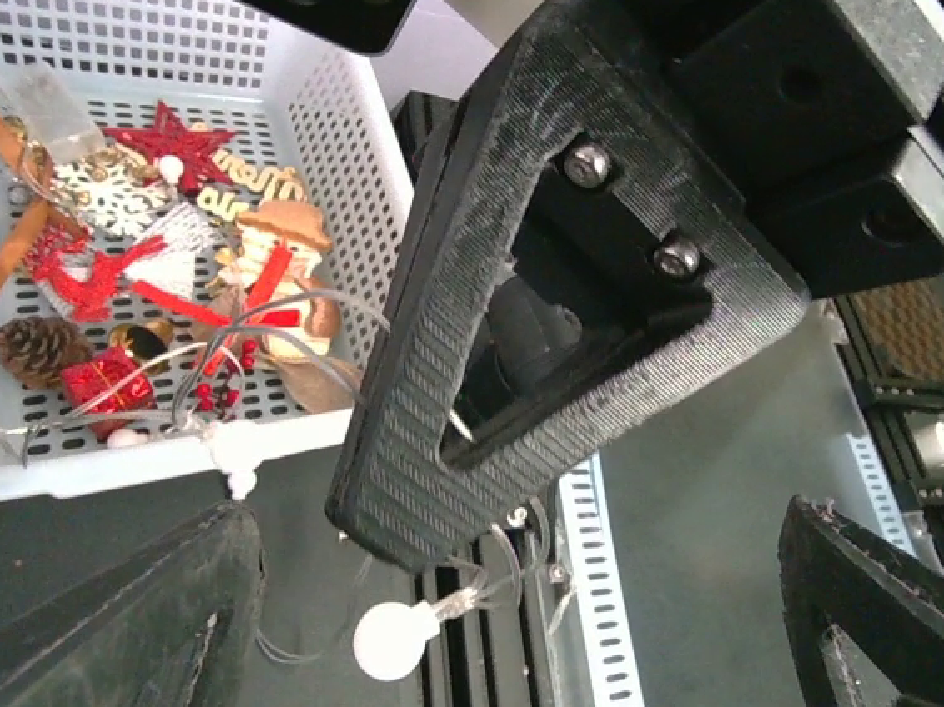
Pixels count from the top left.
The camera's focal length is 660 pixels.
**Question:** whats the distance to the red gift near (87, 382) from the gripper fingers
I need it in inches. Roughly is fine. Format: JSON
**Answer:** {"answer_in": 14}

